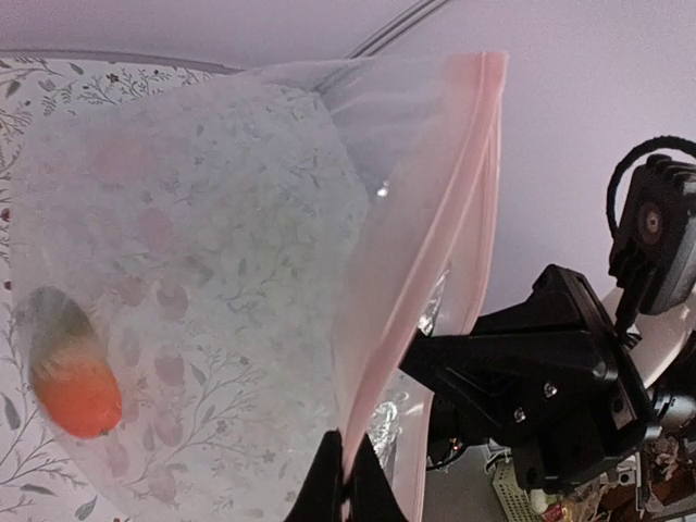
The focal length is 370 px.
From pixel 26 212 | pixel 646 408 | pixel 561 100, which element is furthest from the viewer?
pixel 561 100

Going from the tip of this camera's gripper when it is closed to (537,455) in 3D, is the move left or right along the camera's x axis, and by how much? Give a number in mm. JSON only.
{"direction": "right", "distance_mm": 85}

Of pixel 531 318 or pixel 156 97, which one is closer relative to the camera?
pixel 531 318

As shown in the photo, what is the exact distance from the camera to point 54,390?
0.248 m

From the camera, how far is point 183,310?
0.396 meters

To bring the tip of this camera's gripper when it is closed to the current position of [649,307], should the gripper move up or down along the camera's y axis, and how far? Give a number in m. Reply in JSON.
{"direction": "up", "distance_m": 0.034}

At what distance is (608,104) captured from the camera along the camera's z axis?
20.83 inches

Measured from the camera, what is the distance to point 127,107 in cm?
41.9

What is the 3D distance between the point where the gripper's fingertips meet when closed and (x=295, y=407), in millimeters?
399

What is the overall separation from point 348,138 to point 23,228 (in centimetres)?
68.9

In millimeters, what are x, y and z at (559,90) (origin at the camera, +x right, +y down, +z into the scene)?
(410, -315, 578)

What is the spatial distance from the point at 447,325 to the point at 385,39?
0.797 metres

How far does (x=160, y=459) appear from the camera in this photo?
306 millimetres

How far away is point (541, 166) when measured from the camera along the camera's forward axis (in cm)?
63.3

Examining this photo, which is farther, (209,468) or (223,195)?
(223,195)

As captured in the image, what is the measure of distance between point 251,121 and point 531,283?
24.31 inches

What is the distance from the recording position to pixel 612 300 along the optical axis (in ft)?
0.494

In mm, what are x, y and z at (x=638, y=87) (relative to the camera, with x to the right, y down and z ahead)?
(543, -311, 484)

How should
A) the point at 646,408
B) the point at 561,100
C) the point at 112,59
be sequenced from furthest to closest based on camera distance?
the point at 561,100 > the point at 112,59 > the point at 646,408

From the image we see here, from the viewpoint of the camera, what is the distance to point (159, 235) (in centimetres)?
40.5

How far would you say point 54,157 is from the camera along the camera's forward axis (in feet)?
1.060

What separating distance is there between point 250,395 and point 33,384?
0.251 meters

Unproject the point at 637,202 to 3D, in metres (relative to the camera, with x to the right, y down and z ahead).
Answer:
(0.108, -0.020, 0.106)

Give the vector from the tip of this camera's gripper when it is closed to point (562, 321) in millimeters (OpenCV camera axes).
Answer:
(90, -25, 40)

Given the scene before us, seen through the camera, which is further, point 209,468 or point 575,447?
point 209,468

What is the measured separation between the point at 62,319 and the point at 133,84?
1.132ft

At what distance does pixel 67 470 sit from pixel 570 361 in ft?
1.275
